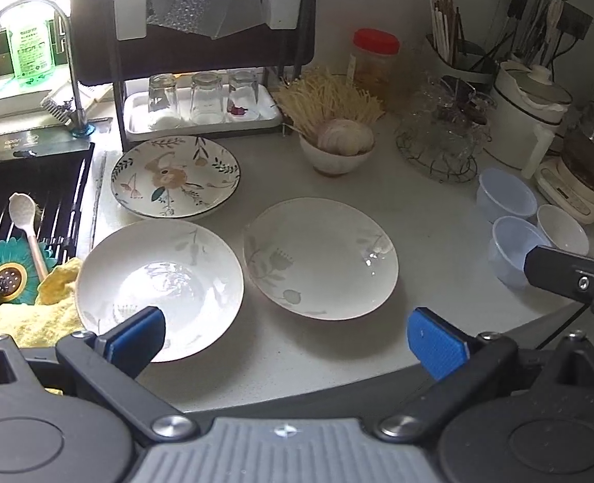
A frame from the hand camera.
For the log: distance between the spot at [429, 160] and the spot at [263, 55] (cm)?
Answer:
It's about 33.9 centimeters.
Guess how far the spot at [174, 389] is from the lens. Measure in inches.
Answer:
Maybe 14.2 inches.
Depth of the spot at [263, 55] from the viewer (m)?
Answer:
0.584 meters from the camera.
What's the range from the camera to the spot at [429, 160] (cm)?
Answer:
Approximately 65.1 centimeters.
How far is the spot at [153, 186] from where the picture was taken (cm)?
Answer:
The camera is 53.6 centimeters from the spot at [153, 186].
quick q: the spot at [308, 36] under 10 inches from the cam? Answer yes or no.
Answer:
No
